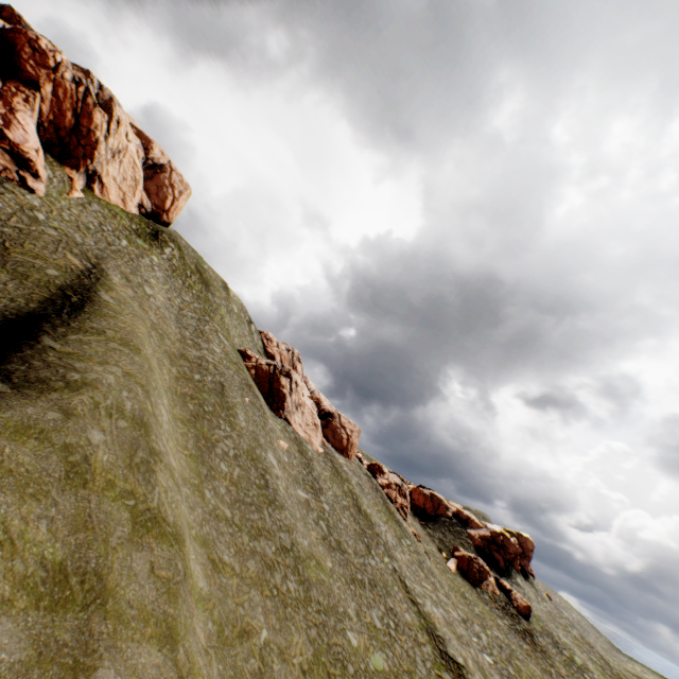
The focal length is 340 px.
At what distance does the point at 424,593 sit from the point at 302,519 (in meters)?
17.5

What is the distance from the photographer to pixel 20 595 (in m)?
8.91

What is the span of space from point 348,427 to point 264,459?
27.6 meters

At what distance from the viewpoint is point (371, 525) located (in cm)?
4006

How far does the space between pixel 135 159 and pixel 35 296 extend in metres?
33.6

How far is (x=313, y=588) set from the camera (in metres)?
24.2

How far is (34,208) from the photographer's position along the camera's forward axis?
29.8 m

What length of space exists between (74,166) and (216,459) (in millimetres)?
37141

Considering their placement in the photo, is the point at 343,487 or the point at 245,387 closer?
the point at 245,387

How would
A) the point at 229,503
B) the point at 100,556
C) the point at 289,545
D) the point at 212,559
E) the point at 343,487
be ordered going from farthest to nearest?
the point at 343,487
the point at 289,545
the point at 229,503
the point at 212,559
the point at 100,556

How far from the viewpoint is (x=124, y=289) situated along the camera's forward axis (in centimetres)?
3122

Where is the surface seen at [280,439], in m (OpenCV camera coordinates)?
(-6.93, 11.79, 39.94)

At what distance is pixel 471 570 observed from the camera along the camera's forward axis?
54.9 meters

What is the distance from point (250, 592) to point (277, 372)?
31.4 meters

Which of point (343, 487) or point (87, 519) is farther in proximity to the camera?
point (343, 487)

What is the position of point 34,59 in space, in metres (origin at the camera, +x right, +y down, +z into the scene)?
(-30.01, -27.51, 33.41)

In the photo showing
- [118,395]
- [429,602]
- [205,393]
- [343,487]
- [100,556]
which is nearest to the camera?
[100,556]

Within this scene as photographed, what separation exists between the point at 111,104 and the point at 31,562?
48.6 metres

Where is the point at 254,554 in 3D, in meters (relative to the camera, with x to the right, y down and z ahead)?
(-5.52, 13.88, 21.94)

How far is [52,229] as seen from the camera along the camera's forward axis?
96.2 feet

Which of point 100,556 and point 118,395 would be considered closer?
point 100,556

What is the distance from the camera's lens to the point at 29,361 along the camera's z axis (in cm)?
1481

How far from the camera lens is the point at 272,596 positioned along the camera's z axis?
20656mm
